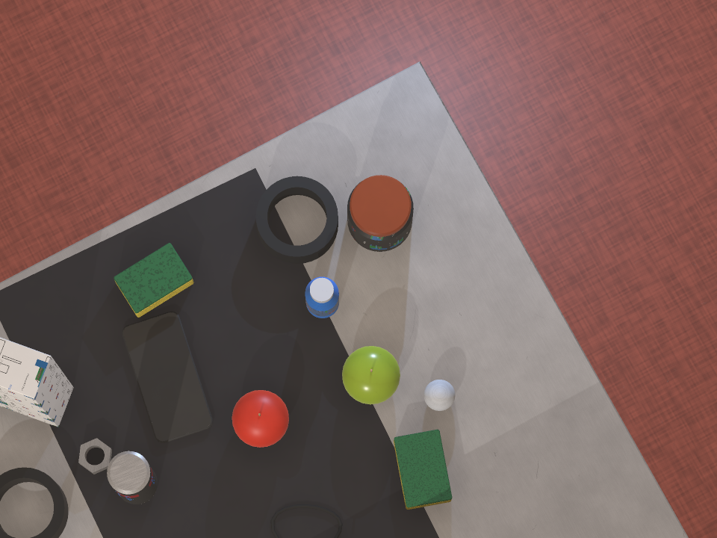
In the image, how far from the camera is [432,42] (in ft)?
14.452

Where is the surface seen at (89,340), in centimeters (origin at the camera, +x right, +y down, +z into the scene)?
(-34.4, 9.1, 351.7)

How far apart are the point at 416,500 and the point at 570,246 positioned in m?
0.991

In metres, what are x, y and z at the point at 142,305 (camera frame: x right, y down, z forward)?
(-0.275, 0.047, 3.487)

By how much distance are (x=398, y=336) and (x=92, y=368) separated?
0.393m

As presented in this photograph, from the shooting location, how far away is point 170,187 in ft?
14.309

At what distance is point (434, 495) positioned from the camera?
3.448m

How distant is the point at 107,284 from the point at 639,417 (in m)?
1.101

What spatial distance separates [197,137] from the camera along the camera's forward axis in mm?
4376

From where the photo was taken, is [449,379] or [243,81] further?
[243,81]

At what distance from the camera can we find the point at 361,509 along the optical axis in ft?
11.410

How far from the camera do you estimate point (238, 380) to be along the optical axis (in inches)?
138.11

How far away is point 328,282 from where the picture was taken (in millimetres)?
3439

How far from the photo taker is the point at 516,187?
436.2cm

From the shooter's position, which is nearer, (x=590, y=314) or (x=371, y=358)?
(x=371, y=358)

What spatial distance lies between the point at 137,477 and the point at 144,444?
0.145 m
